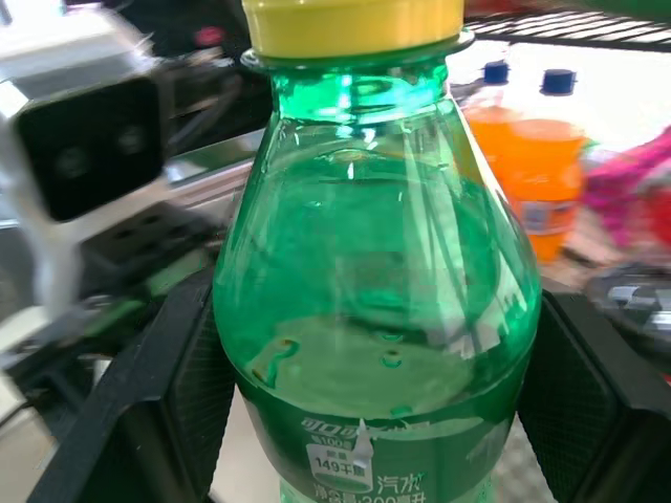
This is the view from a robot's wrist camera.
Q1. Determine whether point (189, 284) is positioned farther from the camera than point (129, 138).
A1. no

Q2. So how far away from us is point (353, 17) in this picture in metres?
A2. 0.051 metres

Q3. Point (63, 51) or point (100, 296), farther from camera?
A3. point (100, 296)

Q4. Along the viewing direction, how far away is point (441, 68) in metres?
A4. 0.060 metres

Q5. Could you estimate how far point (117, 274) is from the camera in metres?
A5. 0.121 metres

